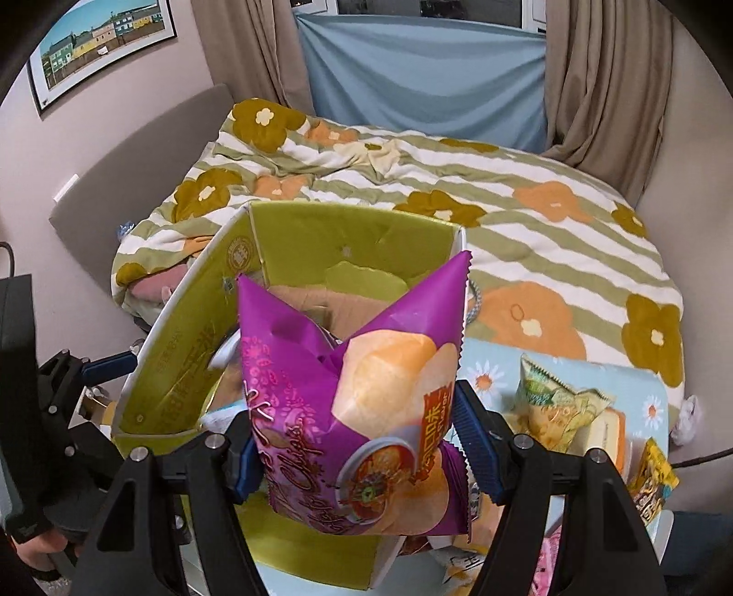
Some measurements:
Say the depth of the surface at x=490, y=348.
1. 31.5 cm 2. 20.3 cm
1. 31.5 cm
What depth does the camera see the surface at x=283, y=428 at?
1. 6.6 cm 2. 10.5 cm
1. 6.6 cm
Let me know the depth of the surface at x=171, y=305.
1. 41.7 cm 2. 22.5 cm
2. 22.5 cm
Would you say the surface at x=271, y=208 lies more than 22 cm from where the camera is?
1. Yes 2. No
1. Yes
